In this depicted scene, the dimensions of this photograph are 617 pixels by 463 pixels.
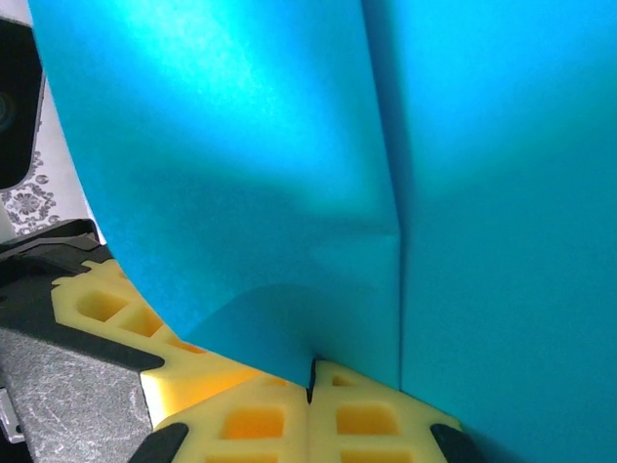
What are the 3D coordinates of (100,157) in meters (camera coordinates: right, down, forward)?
(-0.034, -0.012, 0.062)

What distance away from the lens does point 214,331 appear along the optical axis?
0.071m

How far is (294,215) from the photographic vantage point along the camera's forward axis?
64 millimetres

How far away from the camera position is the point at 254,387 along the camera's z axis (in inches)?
3.00

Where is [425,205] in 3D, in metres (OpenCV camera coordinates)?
(0.018, -0.004, 0.059)

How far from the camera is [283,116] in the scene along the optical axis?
5.9cm

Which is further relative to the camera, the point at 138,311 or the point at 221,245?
the point at 138,311

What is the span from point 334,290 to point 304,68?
0.119 ft

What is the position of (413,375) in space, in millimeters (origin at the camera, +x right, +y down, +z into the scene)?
(19, 27, 70)

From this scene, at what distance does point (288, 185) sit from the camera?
62 mm

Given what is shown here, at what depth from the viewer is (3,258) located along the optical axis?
0.101m

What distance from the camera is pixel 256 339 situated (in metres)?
0.073

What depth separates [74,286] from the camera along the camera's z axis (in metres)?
0.095

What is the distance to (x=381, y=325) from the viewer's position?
0.068 meters

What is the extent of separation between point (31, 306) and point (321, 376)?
6.6 cm

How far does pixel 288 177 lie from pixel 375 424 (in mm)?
48

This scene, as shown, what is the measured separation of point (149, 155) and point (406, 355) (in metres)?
0.056

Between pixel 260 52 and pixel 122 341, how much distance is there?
0.064 m

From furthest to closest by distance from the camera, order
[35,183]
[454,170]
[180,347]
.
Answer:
[35,183]
[180,347]
[454,170]

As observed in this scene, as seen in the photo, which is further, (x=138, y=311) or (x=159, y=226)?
(x=138, y=311)

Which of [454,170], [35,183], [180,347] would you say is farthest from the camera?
[35,183]

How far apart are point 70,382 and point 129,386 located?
1.2cm

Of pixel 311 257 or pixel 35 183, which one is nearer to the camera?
pixel 311 257
